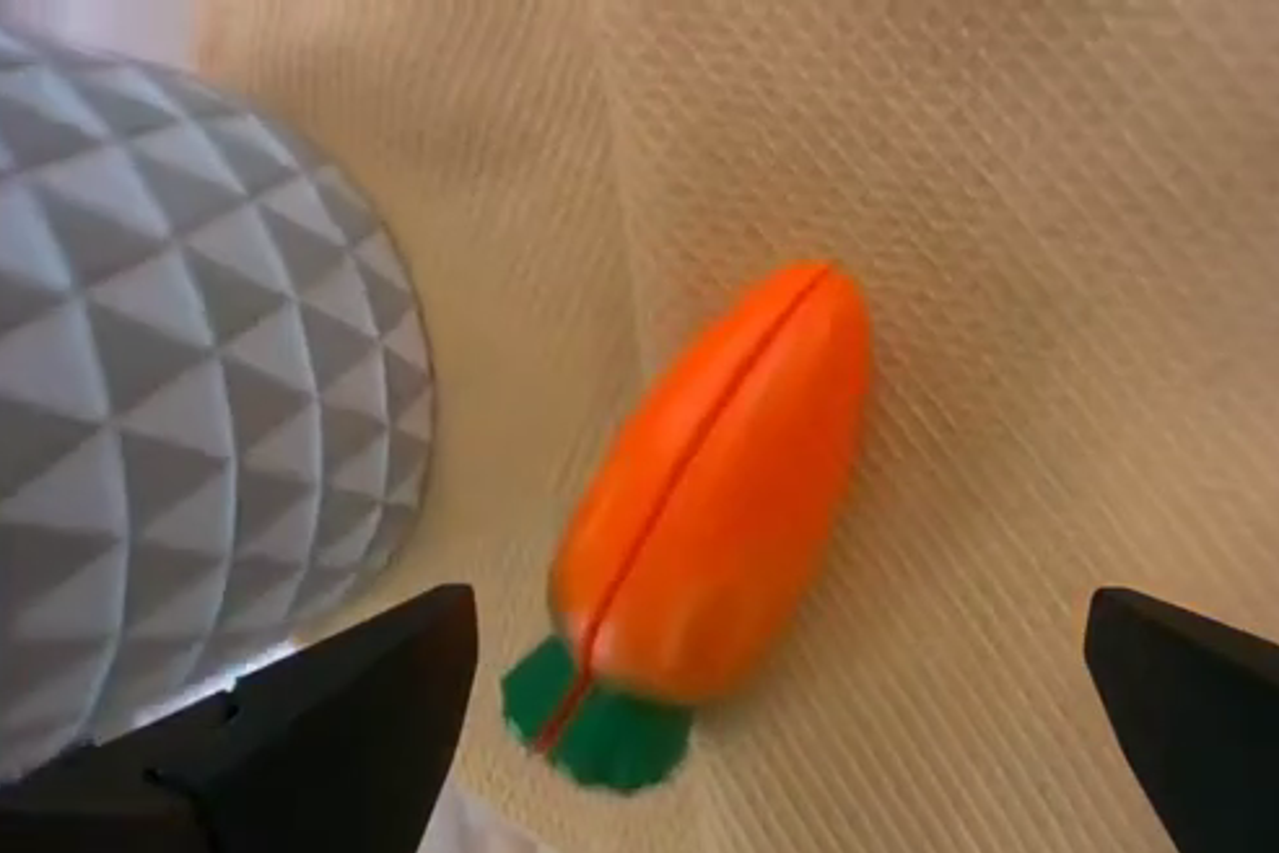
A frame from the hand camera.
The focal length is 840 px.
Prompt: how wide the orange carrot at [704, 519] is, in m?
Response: 0.040 m

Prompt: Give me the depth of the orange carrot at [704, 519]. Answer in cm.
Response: 13.3 cm

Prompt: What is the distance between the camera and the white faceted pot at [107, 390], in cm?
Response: 11.2 cm

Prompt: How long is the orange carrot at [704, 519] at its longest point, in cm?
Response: 10.3 cm

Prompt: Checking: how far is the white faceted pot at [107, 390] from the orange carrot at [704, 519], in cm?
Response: 8.5 cm

